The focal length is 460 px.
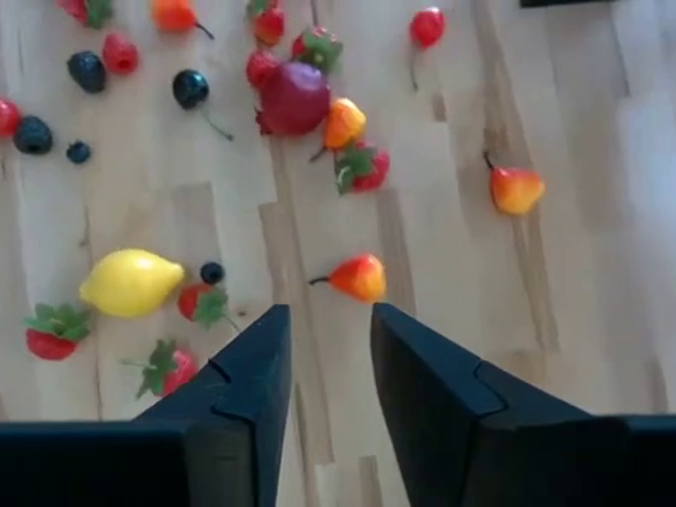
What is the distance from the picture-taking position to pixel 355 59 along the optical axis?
0.336 meters

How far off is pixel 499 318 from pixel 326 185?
157 mm

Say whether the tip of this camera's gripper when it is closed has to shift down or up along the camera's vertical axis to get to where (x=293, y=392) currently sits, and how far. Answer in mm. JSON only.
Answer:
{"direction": "down", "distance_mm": 77}

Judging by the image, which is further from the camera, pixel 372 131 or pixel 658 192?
pixel 658 192

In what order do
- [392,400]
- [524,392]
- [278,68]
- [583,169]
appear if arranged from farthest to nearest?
[583,169]
[278,68]
[392,400]
[524,392]

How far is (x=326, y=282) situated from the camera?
0.324 m

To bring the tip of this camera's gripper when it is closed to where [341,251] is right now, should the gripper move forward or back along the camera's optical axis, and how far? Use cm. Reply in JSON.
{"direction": "forward", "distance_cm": 21.7}

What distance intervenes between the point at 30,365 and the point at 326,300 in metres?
0.205

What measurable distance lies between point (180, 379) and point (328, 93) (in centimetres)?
20.5

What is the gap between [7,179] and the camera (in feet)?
0.965

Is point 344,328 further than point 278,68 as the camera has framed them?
Yes

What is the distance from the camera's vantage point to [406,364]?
8.1cm

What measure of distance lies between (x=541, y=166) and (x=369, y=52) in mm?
152

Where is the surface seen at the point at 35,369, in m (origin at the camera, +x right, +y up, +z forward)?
(-0.203, -0.078, 0.291)

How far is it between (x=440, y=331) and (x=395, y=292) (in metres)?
0.043

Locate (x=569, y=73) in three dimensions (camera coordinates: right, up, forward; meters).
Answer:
(0.173, 0.135, 0.360)

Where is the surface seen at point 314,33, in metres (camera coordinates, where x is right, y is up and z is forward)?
(-0.016, 0.146, 0.302)

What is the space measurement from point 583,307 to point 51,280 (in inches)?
14.86

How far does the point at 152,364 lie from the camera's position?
285 mm

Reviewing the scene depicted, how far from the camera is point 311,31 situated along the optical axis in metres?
0.302

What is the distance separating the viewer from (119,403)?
298mm

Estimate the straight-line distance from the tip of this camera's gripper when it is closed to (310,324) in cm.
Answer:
21.4

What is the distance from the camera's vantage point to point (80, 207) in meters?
0.301

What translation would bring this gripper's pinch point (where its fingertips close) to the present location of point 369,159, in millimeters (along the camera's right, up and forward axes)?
(19, 79, 190)

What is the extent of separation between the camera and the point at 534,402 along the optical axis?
64 mm

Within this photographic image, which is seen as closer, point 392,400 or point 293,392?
point 392,400

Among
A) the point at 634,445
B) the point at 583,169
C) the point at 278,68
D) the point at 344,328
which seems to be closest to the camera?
the point at 634,445
